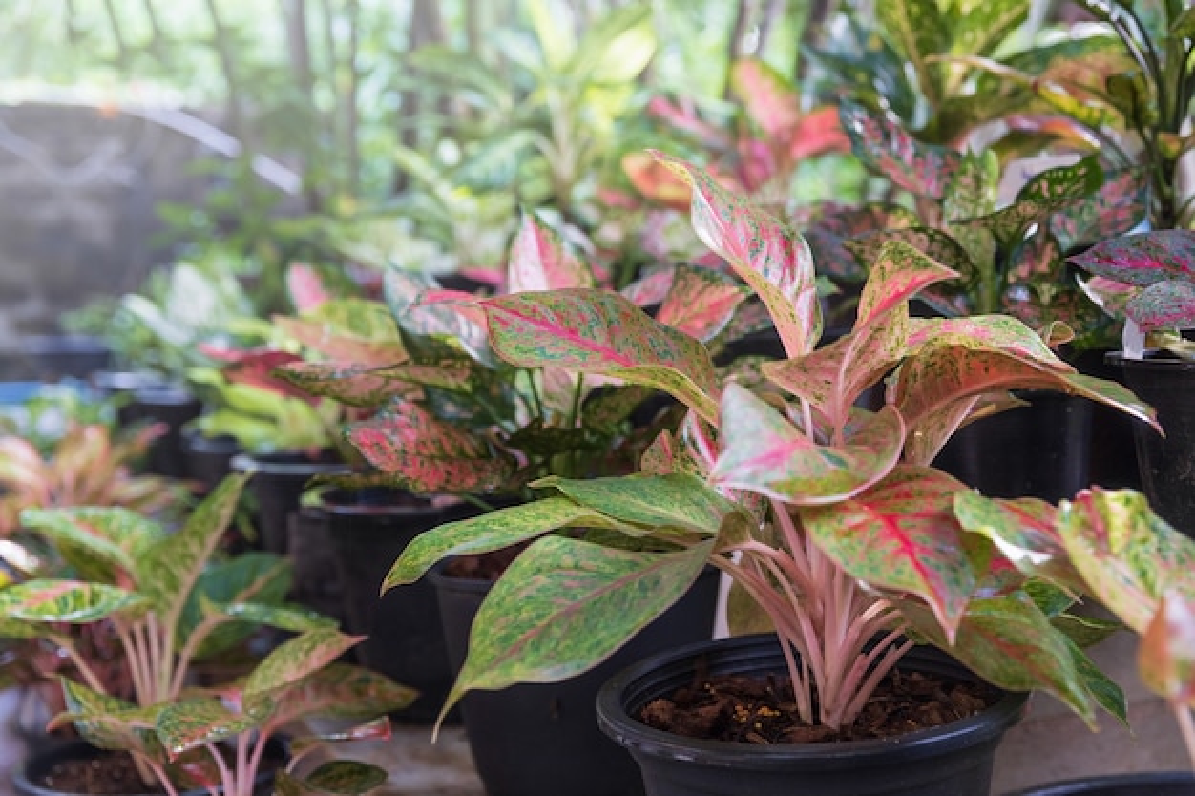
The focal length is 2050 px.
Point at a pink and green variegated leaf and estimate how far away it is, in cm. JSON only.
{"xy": [569, 609], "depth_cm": 98.7}
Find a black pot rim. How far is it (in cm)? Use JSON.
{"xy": [785, 753], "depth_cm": 97.9}
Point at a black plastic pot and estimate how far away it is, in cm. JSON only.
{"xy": [398, 607], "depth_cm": 167.1}
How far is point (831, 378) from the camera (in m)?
1.043
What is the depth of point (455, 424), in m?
1.438
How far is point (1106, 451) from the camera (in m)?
1.378
